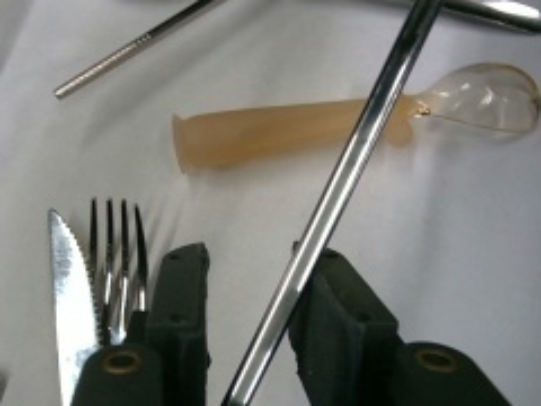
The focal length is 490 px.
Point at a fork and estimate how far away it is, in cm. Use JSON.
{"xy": [118, 278], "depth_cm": 16.9}
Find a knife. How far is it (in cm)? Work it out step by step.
Pixel: (71, 294)
Edges: (52, 309), (92, 305)
Span in the image = √((92 − 52)² + (309 − 305)²) = 40 px
Actual span ≈ 1.4 cm
Distance from the camera = focal length × actual span ÷ span in the image = 490 × 1.4 ÷ 40 = 17.1 cm
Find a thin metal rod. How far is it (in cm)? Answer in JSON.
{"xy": [68, 89], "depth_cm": 19.3}
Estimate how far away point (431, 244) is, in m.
0.160
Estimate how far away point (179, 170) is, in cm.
18.1
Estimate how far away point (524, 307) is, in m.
0.150
